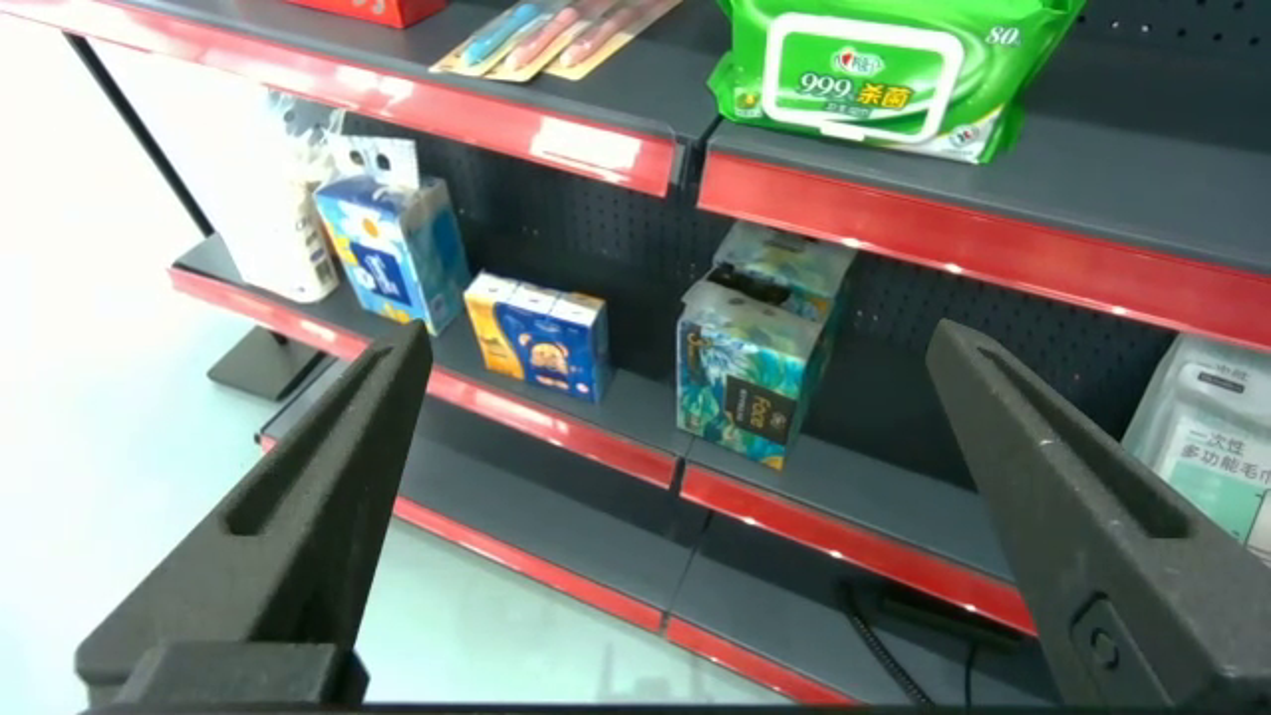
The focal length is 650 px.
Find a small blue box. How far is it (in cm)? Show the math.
Location: (537, 328)
Edges: (468, 321), (606, 353)
Size in pixels = sqrt((606 - 468)^2 + (353 - 321)^2) = 142 px
True size ≈ 16.3 cm
Distance from the camera = focal length * true size / size in pixels = 650 * 16.3 / 142 = 74.6 cm
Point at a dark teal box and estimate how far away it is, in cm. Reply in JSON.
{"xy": [765, 348], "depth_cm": 60.0}
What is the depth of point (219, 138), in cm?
75.2
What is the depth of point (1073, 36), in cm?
54.5
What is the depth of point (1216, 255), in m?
0.357
